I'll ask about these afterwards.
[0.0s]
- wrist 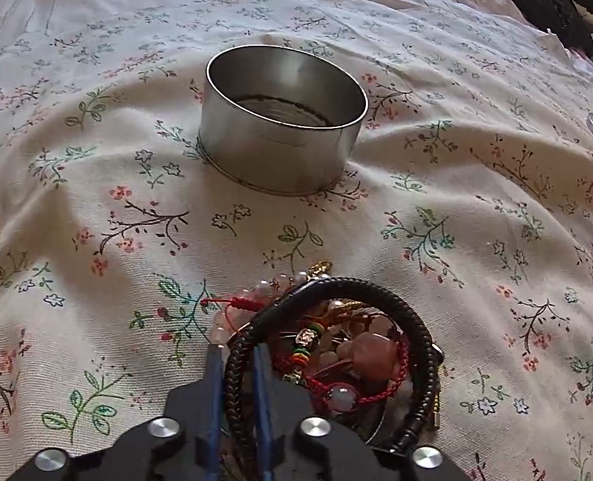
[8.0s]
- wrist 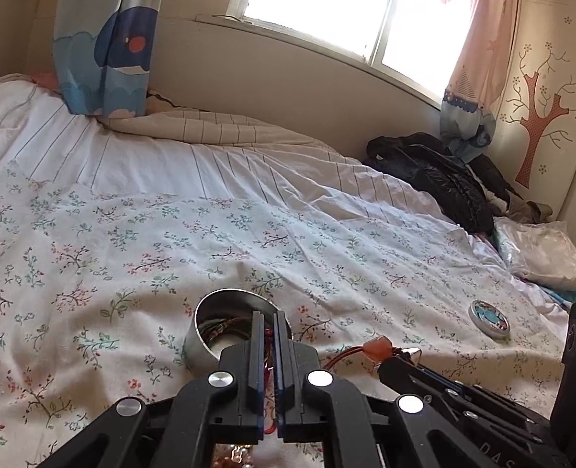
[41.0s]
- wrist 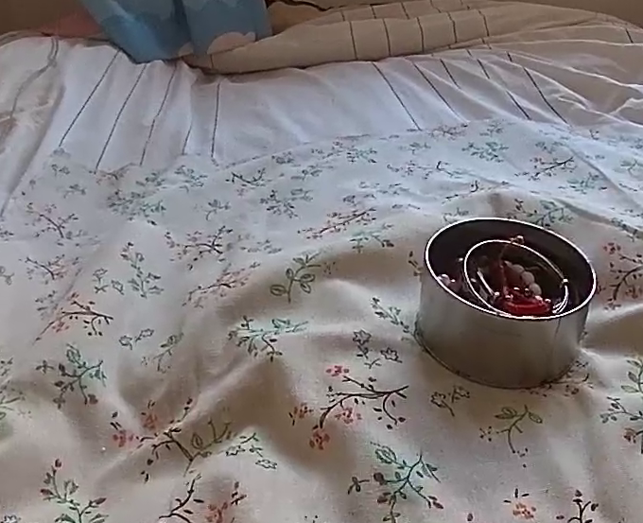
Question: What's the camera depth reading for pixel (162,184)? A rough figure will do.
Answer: About 57 centimetres

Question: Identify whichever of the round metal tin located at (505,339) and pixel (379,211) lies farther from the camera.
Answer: Pixel (379,211)

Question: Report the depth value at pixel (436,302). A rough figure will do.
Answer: About 31 centimetres

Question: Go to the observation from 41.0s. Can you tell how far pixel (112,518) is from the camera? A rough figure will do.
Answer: About 25 centimetres

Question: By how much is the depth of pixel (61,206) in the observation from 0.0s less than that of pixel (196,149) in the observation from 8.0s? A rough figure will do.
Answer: 59 centimetres

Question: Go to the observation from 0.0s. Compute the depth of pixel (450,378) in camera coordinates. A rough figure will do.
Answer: About 14 centimetres

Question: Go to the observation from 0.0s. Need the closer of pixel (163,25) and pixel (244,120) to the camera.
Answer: Pixel (244,120)

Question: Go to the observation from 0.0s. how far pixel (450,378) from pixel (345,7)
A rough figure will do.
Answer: About 53 centimetres

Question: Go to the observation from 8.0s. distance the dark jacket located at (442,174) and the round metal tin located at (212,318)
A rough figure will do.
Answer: About 98 centimetres

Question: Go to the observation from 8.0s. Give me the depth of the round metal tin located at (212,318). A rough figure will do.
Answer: About 28 centimetres

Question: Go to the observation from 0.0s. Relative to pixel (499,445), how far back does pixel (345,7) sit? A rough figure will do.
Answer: About 36 centimetres

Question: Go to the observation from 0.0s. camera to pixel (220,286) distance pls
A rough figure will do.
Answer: About 16 centimetres

